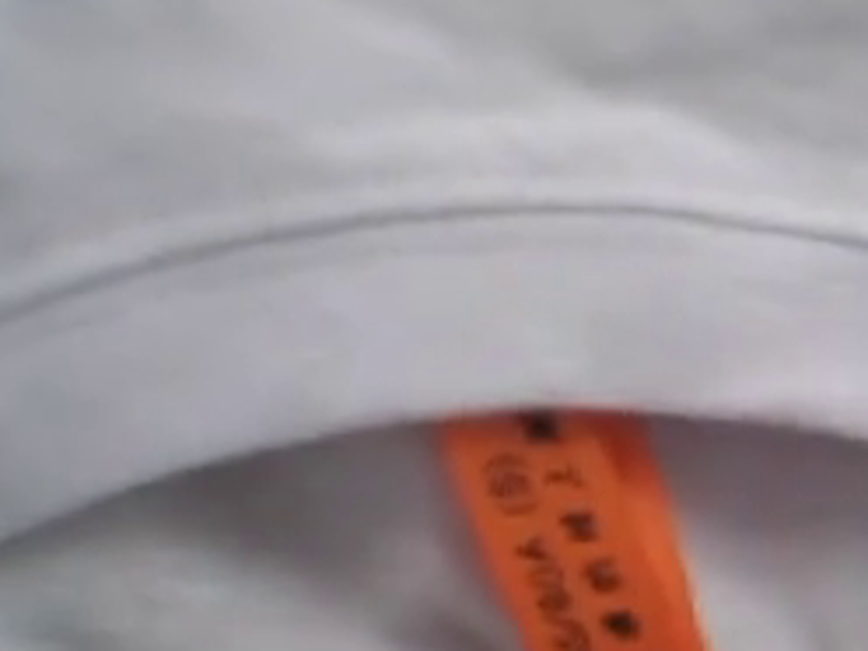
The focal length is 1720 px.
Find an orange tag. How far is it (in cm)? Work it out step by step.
Location: (565, 498)
Edges: (523, 634), (689, 576)
Size in pixels = √((689 - 523)² + (634 - 576)²) = 176 px
Actual size ≈ 1.5 cm
Distance from the camera = focal length · actual size / size in pixels = 1720 · 1.5 / 176 = 14.7 cm
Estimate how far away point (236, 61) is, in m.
0.144
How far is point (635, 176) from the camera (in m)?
0.152
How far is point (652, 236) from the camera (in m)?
0.152
